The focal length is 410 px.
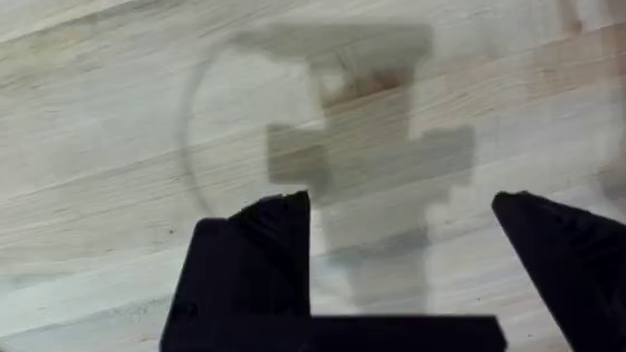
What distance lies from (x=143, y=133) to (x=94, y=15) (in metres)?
0.112

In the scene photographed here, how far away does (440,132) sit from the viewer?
381mm

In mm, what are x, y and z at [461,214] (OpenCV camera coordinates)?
(144, 38, 398)

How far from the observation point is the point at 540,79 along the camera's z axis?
0.369 meters

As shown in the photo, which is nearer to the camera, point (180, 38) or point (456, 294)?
point (180, 38)

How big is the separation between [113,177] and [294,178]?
0.176 m

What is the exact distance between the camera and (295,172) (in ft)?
1.285

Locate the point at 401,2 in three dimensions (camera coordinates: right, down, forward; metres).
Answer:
(0.077, -0.152, 0.357)

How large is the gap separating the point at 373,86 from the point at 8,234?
39.1 centimetres

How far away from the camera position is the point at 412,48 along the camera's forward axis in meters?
0.365

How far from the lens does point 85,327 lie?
43.2 centimetres

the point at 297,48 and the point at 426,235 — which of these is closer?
the point at 297,48

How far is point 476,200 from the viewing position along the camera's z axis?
0.395 meters

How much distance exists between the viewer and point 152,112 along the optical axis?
0.382 m

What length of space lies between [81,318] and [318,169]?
11.68 inches

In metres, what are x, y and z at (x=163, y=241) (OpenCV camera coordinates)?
(-0.150, 0.066, 0.410)

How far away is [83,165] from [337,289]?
27.8cm

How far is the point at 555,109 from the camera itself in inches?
14.76

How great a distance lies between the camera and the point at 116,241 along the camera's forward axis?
1.346ft

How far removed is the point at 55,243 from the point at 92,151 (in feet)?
0.348

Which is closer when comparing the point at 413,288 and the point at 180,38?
the point at 180,38
